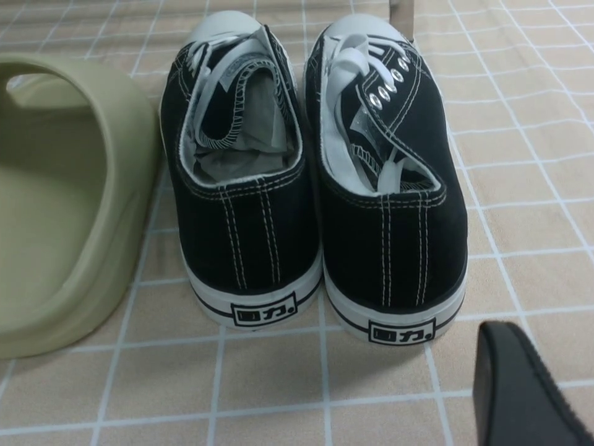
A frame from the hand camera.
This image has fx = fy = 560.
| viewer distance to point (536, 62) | 18 inches |
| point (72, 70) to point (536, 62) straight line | 14 inches |
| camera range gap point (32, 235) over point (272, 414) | 3 inches |
